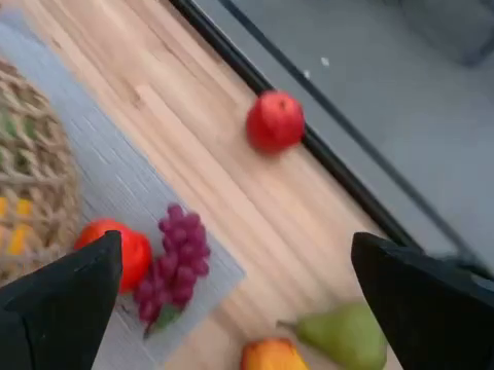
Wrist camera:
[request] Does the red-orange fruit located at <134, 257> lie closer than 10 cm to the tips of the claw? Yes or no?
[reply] No.
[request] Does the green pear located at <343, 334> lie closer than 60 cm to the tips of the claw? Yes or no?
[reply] Yes.
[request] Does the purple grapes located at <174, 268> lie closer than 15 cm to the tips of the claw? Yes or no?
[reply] No.
